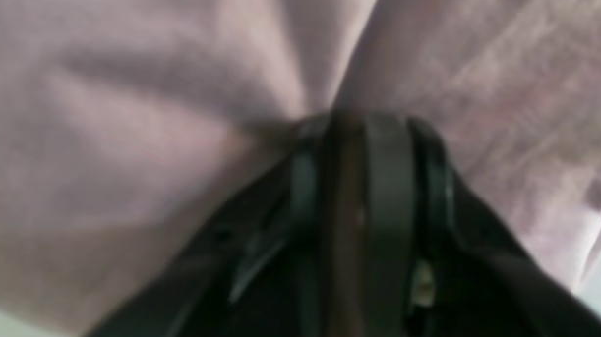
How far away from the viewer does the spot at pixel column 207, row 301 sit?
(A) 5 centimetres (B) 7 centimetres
(B) 7 centimetres

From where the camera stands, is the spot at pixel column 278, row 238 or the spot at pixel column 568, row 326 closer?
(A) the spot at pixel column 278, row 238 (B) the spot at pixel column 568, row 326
(B) the spot at pixel column 568, row 326

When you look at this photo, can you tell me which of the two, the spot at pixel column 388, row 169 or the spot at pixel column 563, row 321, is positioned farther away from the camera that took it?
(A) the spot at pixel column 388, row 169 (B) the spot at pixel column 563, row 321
(A) the spot at pixel column 388, row 169

